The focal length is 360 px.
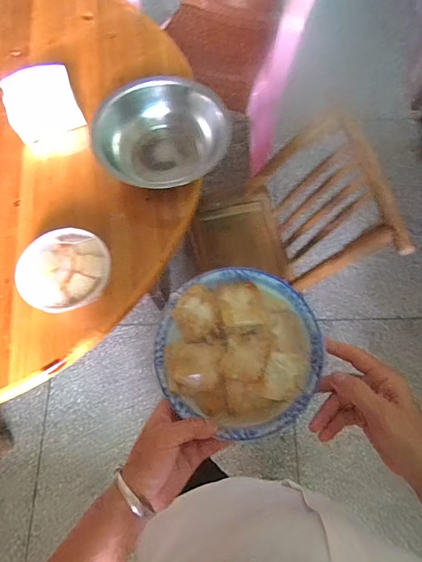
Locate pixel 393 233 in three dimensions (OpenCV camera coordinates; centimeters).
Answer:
(36.3, -9.4, 72.1)

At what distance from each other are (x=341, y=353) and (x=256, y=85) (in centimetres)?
104.3

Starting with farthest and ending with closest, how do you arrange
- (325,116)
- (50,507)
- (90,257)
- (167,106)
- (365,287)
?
1. (365,287)
2. (50,507)
3. (325,116)
4. (167,106)
5. (90,257)

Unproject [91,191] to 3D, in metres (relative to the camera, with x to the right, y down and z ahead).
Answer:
(-0.246, -0.184, 0.743)

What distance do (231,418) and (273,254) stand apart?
70.8cm

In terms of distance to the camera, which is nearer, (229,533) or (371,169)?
(229,533)

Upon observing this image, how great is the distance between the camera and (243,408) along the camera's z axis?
1.246ft

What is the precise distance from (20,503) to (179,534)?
98.4 cm

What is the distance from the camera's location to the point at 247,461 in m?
1.14

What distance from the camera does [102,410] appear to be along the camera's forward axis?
1.20 metres

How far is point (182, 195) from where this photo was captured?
724 mm

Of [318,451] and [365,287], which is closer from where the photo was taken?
[318,451]

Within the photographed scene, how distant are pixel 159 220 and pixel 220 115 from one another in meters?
0.24

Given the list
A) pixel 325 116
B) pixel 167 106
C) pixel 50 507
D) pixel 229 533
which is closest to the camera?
pixel 229 533

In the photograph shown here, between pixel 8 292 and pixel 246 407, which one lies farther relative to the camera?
pixel 8 292

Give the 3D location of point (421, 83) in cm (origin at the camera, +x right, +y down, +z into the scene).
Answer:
(88.1, -82.4, 151.4)

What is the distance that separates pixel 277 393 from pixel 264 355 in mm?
42

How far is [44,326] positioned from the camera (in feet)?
2.11

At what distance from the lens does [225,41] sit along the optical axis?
1.34 metres

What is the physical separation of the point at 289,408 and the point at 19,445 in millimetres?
1117

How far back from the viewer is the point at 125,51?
88.5cm

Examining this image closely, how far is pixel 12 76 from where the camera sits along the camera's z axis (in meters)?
0.71

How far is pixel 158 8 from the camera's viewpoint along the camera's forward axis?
1881 millimetres
